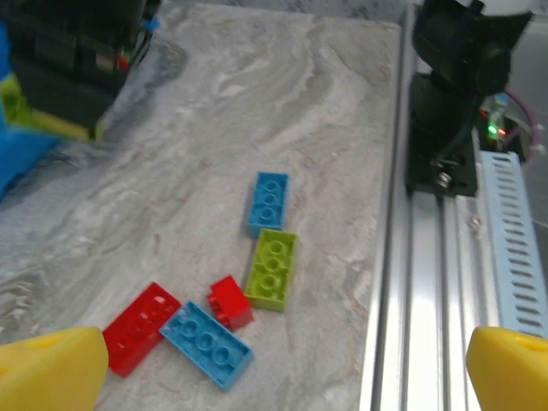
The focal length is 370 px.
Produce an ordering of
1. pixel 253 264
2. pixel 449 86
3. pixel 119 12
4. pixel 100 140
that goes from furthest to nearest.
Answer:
1. pixel 100 140
2. pixel 449 86
3. pixel 253 264
4. pixel 119 12

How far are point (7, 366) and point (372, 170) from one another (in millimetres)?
360

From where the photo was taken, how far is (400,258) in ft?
1.060

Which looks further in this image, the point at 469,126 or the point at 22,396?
the point at 469,126

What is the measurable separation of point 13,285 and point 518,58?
664 millimetres

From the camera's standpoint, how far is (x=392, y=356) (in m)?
0.272

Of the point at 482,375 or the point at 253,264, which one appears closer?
the point at 482,375

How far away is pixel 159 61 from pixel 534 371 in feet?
1.830

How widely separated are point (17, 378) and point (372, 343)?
258 mm

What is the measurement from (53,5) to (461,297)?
0.347 m

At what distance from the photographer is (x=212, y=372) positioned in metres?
0.253

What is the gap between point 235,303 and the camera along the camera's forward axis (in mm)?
268

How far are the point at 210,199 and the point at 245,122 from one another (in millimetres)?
120

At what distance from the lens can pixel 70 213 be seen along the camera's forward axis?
0.362 metres

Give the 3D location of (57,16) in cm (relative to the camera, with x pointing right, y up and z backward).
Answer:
(-11.7, 10.2, -19.8)

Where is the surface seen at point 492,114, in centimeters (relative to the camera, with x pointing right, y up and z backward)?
(26.3, 10.9, -43.1)

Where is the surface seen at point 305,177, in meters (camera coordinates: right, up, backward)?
(0.033, 0.029, -0.382)

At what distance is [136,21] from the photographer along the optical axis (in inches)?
8.65

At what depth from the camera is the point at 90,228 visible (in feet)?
1.148

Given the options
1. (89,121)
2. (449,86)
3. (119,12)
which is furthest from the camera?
(449,86)

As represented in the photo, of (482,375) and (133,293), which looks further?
(133,293)

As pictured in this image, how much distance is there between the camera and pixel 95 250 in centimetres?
33.6

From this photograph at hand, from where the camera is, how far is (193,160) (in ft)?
1.319
